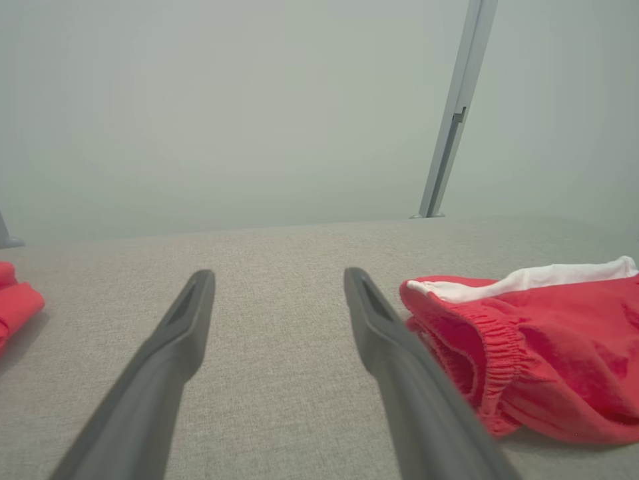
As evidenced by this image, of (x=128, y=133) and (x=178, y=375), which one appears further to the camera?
(x=128, y=133)

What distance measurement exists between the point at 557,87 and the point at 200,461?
3.465ft

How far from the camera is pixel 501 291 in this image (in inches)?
11.32

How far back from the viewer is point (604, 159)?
3.325 feet

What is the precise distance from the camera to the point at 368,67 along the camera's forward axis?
68.6 cm

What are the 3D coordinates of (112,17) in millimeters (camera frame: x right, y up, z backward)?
(-341, 372, -511)

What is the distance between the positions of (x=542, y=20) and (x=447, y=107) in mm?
265

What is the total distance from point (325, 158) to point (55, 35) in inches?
21.08

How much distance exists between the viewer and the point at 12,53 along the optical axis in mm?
484

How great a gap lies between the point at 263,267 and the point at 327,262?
0.233ft

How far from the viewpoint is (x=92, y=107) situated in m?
0.56

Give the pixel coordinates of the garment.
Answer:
(591, 347)

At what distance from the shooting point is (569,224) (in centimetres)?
57.1

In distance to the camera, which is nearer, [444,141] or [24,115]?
[24,115]

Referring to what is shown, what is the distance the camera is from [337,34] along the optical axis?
25.18 inches

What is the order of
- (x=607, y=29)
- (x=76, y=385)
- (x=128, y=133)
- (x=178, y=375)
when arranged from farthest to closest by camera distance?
(x=607, y=29)
(x=128, y=133)
(x=76, y=385)
(x=178, y=375)

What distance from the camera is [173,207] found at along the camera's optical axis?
0.69 metres

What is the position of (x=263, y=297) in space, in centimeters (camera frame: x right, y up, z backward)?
(-5.2, -5.3, -29.6)
